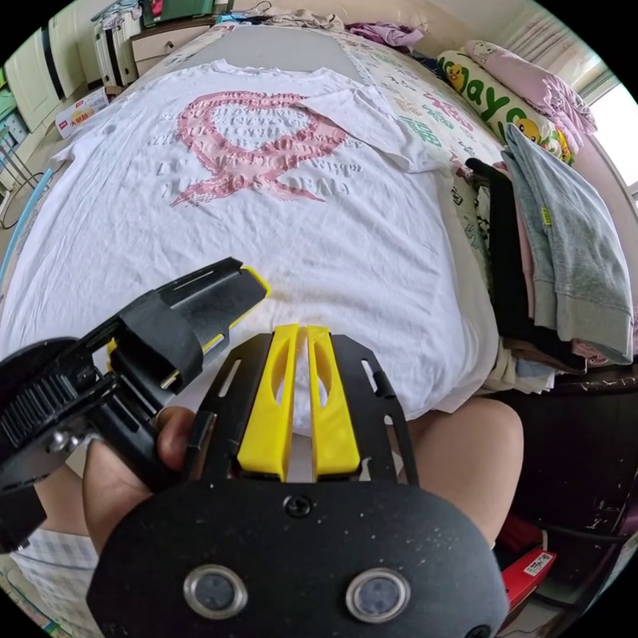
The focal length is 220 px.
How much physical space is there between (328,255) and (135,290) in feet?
0.57

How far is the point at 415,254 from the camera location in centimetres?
24.3

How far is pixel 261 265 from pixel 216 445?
0.15 metres

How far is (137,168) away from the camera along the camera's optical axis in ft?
0.56

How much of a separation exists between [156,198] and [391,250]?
0.829 feet

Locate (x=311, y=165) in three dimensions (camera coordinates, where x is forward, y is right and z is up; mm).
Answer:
(229, -5, 180)

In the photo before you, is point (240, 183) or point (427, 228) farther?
point (427, 228)

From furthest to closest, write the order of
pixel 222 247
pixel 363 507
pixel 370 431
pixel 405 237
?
pixel 405 237
pixel 222 247
pixel 370 431
pixel 363 507

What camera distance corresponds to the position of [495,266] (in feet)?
0.94

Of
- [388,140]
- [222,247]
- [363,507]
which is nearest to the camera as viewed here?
[363,507]

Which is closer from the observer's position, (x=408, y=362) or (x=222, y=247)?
(x=222, y=247)

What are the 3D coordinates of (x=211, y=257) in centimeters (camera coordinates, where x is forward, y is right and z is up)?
(17.3, -9.0, 5.3)

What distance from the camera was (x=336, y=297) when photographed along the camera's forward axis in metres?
0.20

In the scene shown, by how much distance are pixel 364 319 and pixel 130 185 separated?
289 mm

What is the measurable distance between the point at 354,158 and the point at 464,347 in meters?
0.28

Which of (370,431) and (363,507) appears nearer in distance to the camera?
(363,507)

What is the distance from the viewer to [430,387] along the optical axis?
8.86 inches

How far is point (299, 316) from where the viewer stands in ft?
0.61

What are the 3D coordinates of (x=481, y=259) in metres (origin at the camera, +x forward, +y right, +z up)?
(0.307, 0.265, 0.099)

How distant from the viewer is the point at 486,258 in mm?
314

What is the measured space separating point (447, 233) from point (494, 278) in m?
0.10

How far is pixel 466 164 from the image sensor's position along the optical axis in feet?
1.19

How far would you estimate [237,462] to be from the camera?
0.182 ft
